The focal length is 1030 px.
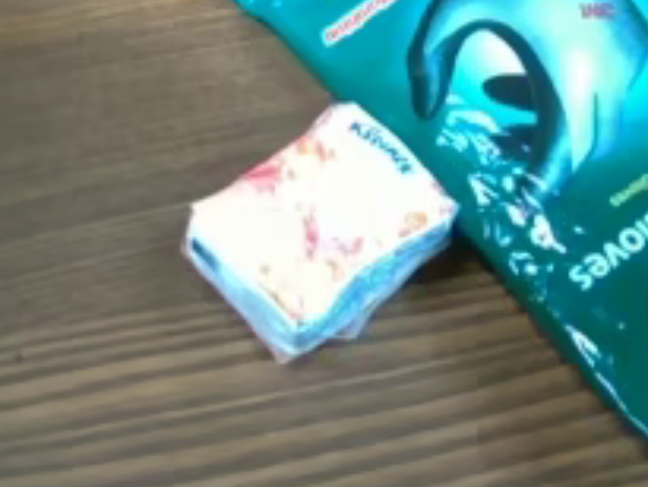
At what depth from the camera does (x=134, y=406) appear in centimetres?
31.1

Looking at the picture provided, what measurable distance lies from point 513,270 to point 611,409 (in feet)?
0.17

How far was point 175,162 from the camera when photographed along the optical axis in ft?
1.17

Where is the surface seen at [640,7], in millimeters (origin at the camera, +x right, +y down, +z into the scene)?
(111, -83, 360)

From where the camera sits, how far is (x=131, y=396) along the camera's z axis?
311 millimetres

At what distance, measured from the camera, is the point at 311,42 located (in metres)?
0.38

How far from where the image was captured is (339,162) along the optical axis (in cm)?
32.4

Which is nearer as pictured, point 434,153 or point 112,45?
point 434,153

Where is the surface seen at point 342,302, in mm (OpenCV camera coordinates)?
(5, 17, 309)

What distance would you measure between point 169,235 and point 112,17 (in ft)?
0.33

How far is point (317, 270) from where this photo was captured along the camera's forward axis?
1.010 feet

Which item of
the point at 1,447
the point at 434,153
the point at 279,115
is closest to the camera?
the point at 1,447

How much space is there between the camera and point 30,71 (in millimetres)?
370

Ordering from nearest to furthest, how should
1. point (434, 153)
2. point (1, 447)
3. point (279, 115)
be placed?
1. point (1, 447)
2. point (434, 153)
3. point (279, 115)

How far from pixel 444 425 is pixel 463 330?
0.03 metres

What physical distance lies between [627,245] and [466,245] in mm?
56

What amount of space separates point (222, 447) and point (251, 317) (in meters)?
0.04

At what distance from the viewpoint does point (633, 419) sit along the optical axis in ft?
0.98

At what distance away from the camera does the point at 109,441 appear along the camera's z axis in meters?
0.30

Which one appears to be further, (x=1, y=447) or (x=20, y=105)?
(x=20, y=105)

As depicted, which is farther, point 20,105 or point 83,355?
point 20,105

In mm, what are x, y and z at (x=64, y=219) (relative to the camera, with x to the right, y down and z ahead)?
(-87, -8, 340)

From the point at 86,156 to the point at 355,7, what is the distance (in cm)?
11.4
